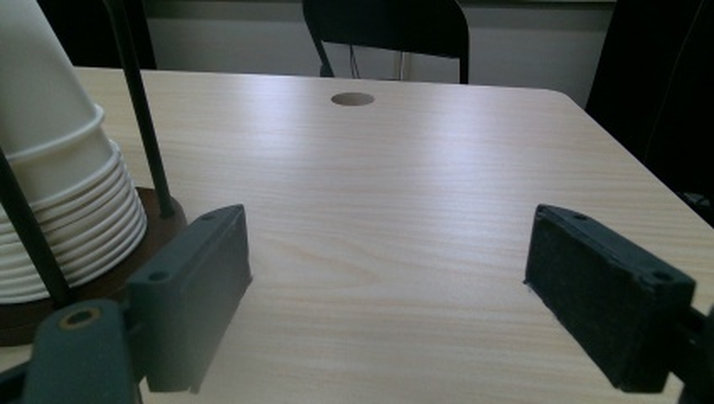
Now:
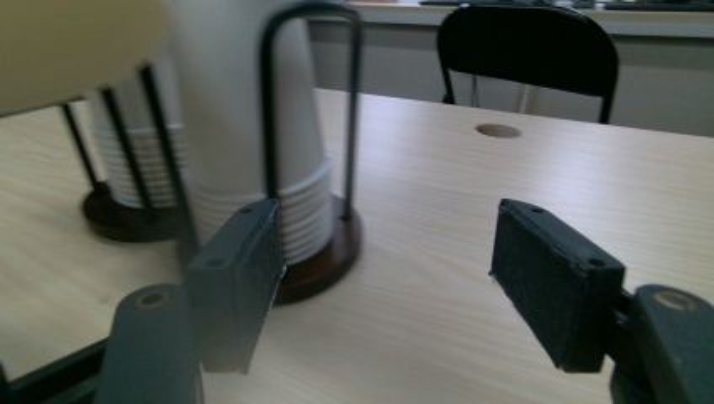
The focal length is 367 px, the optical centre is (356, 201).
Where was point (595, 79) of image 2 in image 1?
[450, 42]
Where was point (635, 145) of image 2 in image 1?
[474, 101]
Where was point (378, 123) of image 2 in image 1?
[228, 104]
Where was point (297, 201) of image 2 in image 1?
[71, 208]
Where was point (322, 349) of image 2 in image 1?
hidden
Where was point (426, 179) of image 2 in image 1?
[273, 158]
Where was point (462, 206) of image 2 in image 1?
[306, 181]
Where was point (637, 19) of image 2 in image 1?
out of view
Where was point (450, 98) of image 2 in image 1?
[327, 70]
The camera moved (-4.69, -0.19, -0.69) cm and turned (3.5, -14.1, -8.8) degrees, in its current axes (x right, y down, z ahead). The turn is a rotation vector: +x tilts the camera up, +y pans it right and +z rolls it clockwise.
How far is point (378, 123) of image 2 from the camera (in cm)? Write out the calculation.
Same point in image 1: (228, 104)
Lens distortion: small
Corrected for the turn = (228, 104) rotated by (-3.5, 14.1, 8.8) degrees = (337, 121)
Parallax in x = 337 − 378 = -41 px
Pixels from centre = 337 − 356 = -19 px
Depth = (focal length × move right − pixels from centre × move ahead) / parallax = (367 × (-4.69) − (-19) × (-0.69)) / (-41) = (-1721.23 − 13.11) / (-41) = -1734.34 / (-41) = 42.3 cm
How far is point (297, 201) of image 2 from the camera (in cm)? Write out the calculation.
Same point in image 1: (71, 208)
Lens distortion: small
Corrected for the turn = (71, 208) rotated by (-3.5, 14.1, 8.8) degrees = (195, 197)
Parallax in x = 195 − 297 = -102 px
Pixels from centre = 195 − 356 = -161 px
Depth = (focal length × move right − pixels from centre × move ahead) / parallax = (367 × (-4.69) − (-161) × (-0.69)) / (-102) = (-1721.23 − 111.09) / (-102) = -1832.32 / (-102) = 18.0 cm
